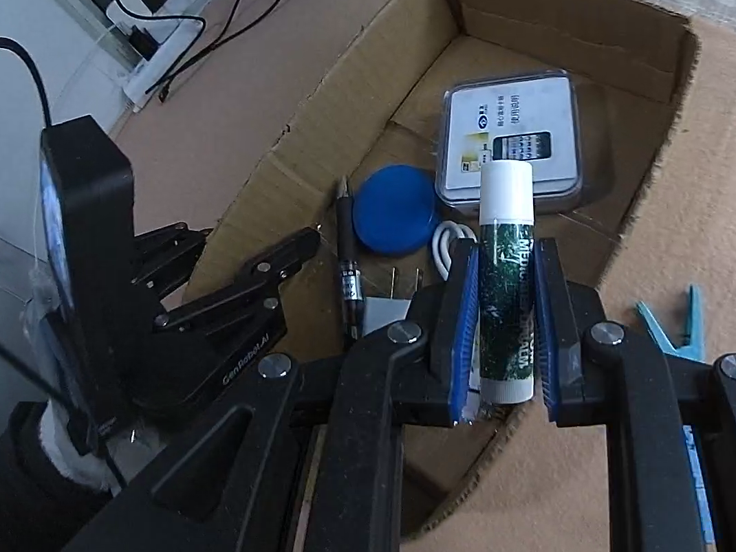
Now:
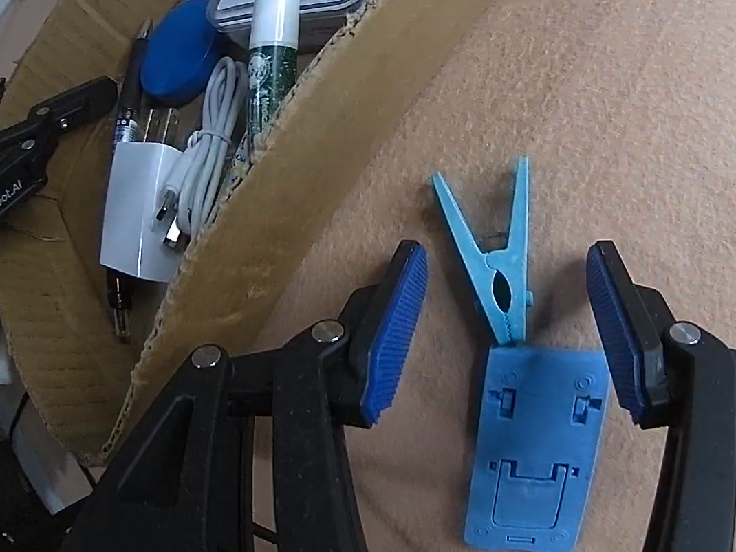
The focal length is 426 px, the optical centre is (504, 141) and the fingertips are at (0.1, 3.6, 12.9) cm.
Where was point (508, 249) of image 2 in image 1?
[691, 345]
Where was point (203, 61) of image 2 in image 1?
[428, 225]
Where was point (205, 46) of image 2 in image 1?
[428, 213]
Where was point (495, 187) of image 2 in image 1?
[675, 304]
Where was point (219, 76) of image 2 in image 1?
[443, 237]
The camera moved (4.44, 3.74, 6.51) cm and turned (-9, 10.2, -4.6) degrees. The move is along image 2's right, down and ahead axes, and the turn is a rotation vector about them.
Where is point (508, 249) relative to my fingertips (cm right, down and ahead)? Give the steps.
Same point in image 1: (691, 345)
Lens distortion: too large to triangulate
Depth by eye ≈ 11.8 cm
Right of the camera = (x - centre x) × depth / focal length = (508 - 504) × 11.8 / 426 = 0.1 cm
Down from the camera = (y - centre y) × depth / focal length = (249 - 141) × 11.8 / 426 = 3.0 cm
Offset = (right, down, depth) - fingertips = (0.1, 3.0, 11.8) - (0.1, 3.6, 12.9) = (0.0, -0.6, -1.1) cm
Would the fingertips close on that exact spot? yes
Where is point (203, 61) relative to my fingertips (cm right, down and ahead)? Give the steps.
Same point in image 1: (428, 225)
Lens distortion: too large to triangulate
Depth by eye ≈ 13.8 cm
Right of the camera ≈ -12.2 cm
Down from the camera ≈ -3.2 cm
Offset = (right, down, depth) - fingertips = (-12.2, -3.2, 13.8) - (0.1, 3.6, 12.9) = (-12.3, -6.8, 0.9) cm
Would the fingertips close on that exact spot? no
